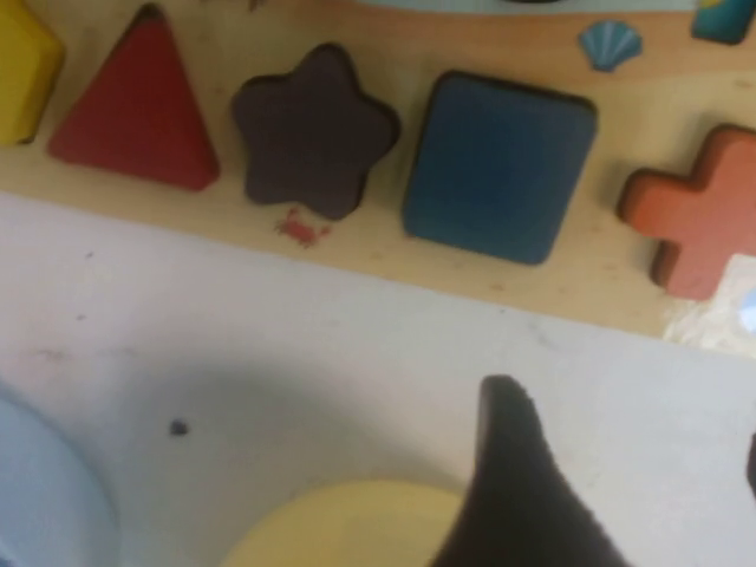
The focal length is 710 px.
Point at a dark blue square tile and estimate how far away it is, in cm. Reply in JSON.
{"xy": [496, 165], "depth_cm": 14.9}
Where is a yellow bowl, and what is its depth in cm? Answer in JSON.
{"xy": [344, 525], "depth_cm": 19.4}
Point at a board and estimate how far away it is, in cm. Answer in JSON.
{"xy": [496, 285], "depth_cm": 16.7}
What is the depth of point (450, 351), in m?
0.177
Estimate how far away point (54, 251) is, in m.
0.180
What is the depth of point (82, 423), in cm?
19.9
